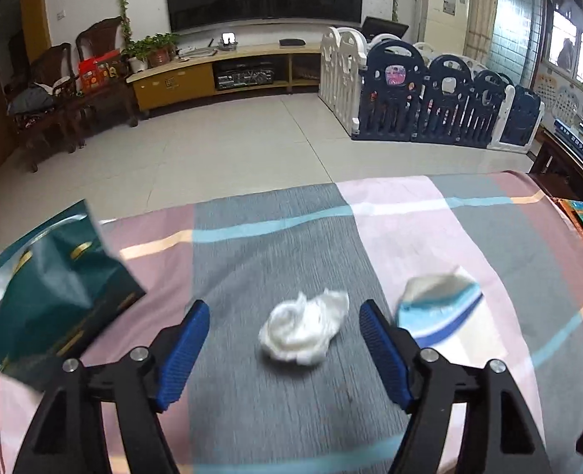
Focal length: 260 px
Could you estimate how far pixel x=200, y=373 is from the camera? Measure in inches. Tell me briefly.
Looking through the camera, pixel x=200, y=373 is about 5.7 in away.
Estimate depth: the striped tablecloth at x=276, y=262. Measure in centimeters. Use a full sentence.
From the viewpoint of this photo, the striped tablecloth at x=276, y=262 is 20.6 cm away.
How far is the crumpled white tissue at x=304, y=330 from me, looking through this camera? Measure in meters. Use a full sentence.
Relative to the camera, the crumpled white tissue at x=304, y=330 sits at a depth of 0.137 m.
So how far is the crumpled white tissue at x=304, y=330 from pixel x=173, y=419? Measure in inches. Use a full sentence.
The real-world distance between the crumpled white tissue at x=304, y=330 and pixel x=173, y=419 is approximately 4.2 in.
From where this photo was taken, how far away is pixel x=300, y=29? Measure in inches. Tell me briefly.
Along the camera's viewing axis, pixel x=300, y=29 is 66.8 in out.
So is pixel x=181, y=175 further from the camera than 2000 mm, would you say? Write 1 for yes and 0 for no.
0
